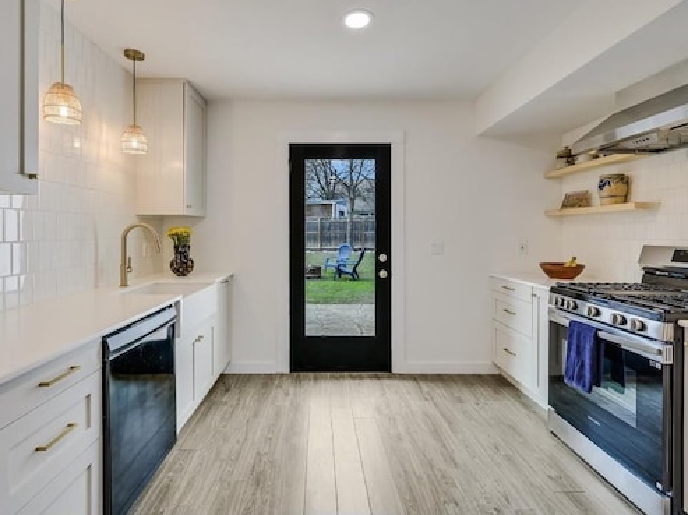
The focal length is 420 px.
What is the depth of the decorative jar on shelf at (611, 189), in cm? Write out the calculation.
Edge pixels: (597, 189), (629, 189)
Actual size ≈ 23.2 cm
Apparent size = 629 - 597 = 32 px
Distance from the camera = focal length × actual size / apparent size = 420 × 23.2 / 32 = 304.5 cm
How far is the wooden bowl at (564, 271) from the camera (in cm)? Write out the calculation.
Edge pixels: (539, 265), (585, 267)
Actual size ≈ 34.8 cm
Apparent size = √((585 - 539)² + (267 - 265)²) = 46 px
Distance from the camera = focal length × actual size / apparent size = 420 × 34.8 / 46 = 317.7 cm
